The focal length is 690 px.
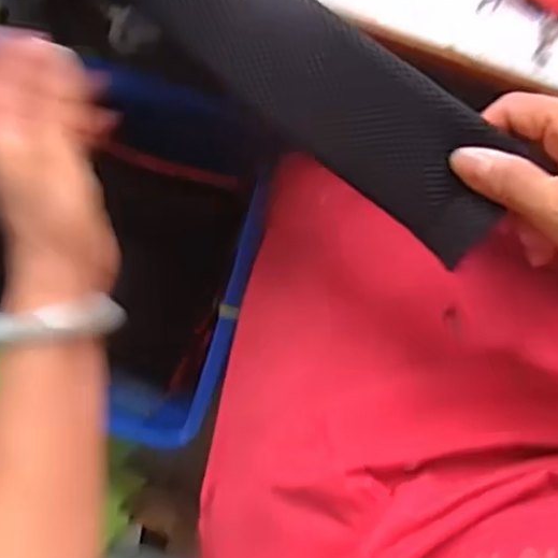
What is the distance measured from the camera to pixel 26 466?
1.136 feet

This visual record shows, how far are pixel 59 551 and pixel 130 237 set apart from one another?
68.8cm

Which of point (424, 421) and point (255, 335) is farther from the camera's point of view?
point (255, 335)

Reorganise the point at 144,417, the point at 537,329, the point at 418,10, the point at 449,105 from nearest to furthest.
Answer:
1. the point at 449,105
2. the point at 418,10
3. the point at 537,329
4. the point at 144,417

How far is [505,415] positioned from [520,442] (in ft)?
0.060

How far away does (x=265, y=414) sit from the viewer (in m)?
0.425

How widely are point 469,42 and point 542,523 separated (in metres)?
0.242

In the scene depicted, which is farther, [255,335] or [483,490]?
[255,335]

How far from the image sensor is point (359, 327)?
16.70 inches

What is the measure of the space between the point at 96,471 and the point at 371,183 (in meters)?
0.210

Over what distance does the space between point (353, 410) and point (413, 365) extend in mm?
44

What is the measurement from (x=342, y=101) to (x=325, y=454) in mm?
196

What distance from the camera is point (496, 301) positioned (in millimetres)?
458

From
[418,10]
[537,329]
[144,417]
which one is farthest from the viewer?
[144,417]

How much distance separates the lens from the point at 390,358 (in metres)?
0.416

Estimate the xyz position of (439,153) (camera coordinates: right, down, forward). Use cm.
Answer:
(7.8, -6.2, 33.7)

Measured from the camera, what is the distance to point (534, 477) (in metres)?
0.357

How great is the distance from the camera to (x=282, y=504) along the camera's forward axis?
1.284 feet

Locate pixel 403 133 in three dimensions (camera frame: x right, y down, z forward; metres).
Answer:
(0.061, -0.072, 0.338)

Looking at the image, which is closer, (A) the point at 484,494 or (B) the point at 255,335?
(A) the point at 484,494

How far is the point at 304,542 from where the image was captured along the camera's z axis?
375mm

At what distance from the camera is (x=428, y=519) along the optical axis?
36.1cm

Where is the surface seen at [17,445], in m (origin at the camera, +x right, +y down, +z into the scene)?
(-0.128, 0.081, 0.344)
